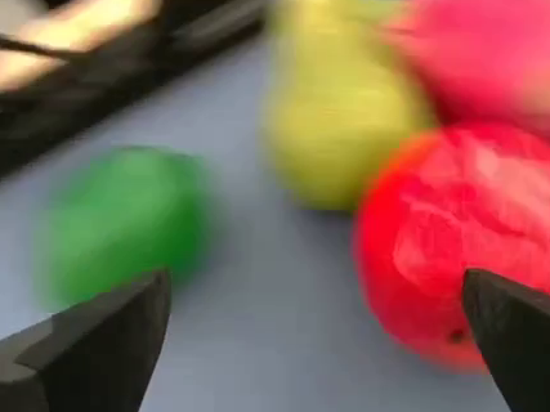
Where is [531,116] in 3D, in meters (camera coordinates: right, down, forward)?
(0.106, -0.037, 0.172)

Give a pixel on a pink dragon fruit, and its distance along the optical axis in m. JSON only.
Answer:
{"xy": [546, 48], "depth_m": 0.164}

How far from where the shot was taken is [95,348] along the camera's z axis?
0.071 m

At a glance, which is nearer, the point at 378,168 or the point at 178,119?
the point at 378,168

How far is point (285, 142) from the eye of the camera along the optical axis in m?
0.188

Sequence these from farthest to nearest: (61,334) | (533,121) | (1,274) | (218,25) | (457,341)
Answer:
(218,25)
(1,274)
(533,121)
(457,341)
(61,334)

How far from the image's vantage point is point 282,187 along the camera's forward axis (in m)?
0.235

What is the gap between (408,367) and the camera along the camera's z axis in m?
0.168

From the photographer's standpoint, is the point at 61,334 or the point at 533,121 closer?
the point at 61,334

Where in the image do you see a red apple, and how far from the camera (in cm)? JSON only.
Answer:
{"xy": [483, 240], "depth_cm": 12.5}

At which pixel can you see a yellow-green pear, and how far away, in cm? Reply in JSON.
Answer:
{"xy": [341, 98], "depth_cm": 17.3}

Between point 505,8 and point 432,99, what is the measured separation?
1.78 inches

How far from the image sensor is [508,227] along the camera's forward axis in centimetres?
12.5

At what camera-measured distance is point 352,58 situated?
0.572 ft

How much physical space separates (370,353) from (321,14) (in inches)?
5.68

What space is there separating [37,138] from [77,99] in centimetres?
3.7

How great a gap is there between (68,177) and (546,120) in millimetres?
267

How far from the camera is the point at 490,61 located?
173 millimetres

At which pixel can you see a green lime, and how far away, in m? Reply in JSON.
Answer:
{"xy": [123, 223], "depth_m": 0.173}

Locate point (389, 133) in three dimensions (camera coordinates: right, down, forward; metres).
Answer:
(0.047, -0.030, 0.172)

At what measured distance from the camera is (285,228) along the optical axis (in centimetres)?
21.9
